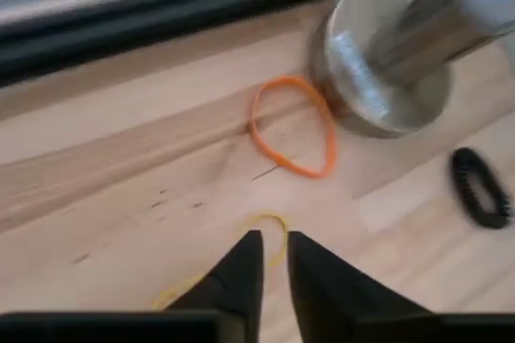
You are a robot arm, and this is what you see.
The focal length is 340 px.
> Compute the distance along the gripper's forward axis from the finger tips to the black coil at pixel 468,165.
0.125 metres
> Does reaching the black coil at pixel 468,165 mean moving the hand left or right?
Right
